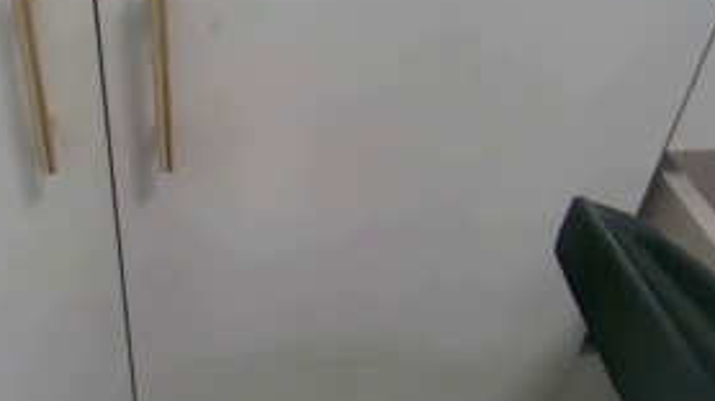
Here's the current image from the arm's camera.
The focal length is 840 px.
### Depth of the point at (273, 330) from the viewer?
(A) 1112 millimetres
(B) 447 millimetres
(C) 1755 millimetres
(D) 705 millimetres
D

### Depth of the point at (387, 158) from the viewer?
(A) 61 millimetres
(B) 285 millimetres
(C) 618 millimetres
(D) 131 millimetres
C

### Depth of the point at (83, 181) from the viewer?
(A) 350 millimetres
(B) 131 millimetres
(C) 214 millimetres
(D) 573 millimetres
D

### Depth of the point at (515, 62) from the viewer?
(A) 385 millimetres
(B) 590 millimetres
B

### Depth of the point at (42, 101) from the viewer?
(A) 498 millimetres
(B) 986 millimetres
A

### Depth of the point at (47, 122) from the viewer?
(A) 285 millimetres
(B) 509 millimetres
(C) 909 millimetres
B

